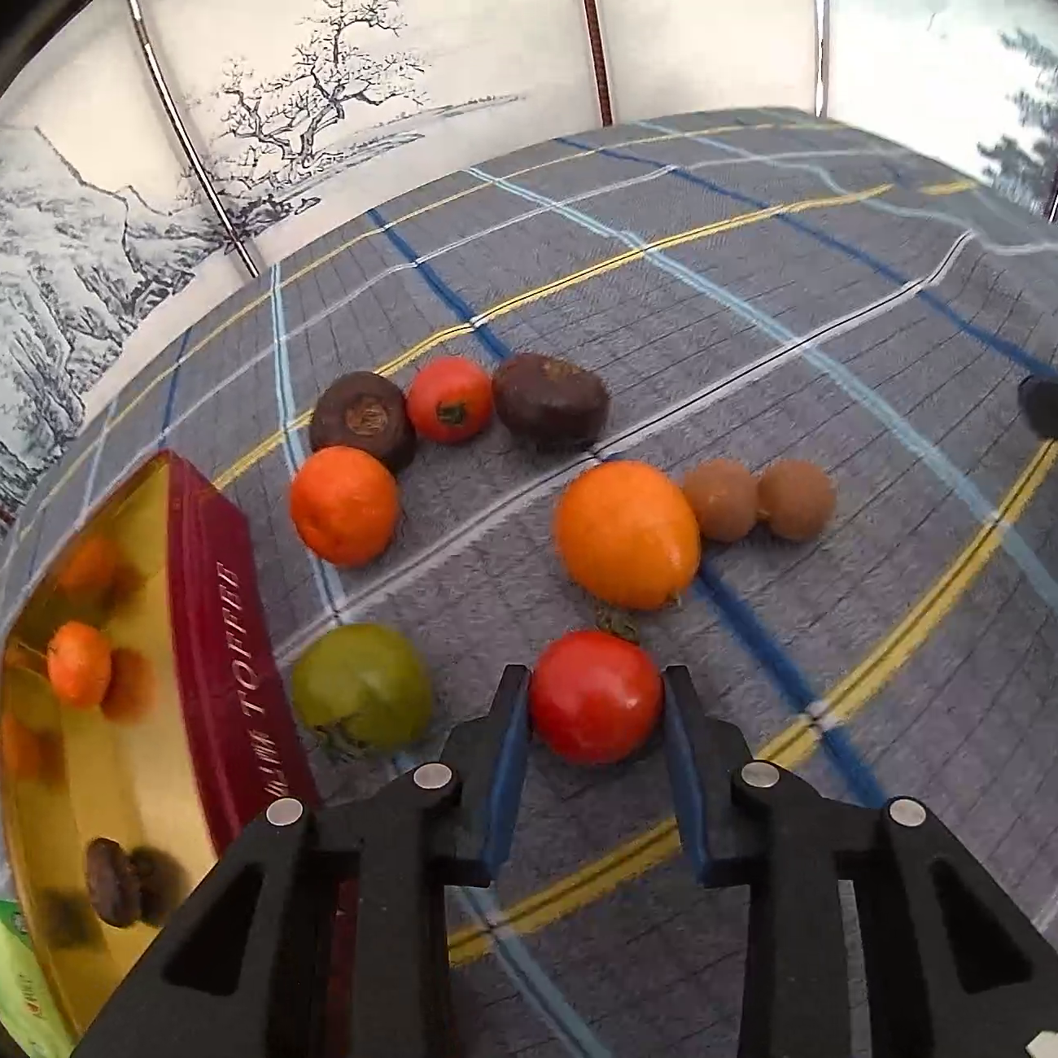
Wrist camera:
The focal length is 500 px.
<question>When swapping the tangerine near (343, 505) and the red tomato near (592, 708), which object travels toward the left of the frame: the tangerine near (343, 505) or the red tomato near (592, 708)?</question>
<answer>The red tomato</answer>
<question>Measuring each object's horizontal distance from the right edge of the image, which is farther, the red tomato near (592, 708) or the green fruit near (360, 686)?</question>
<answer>The green fruit</answer>
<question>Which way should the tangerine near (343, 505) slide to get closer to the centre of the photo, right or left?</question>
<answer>Right</answer>
